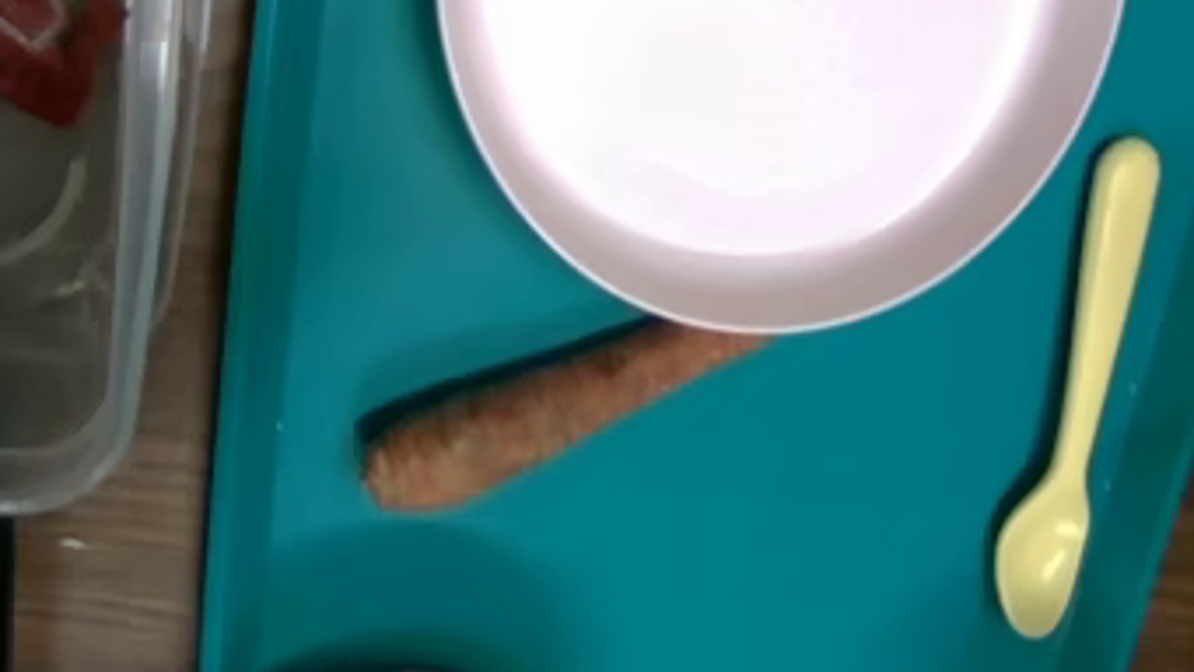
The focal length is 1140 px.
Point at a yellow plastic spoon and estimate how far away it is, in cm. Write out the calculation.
Location: (1048, 530)
Opposite edges: (1019, 627), (1148, 143)
Size in pixels = sqrt((1148 - 1019)^2 + (627 - 143)^2) = 501 px
True size ≈ 15.7 cm
Distance = focal length * true size / size in pixels = 1140 * 15.7 / 501 = 35.7 cm
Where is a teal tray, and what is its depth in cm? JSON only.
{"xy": [726, 568], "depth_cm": 35.0}
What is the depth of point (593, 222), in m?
0.302
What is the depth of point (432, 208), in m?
0.298
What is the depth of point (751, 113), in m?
0.307
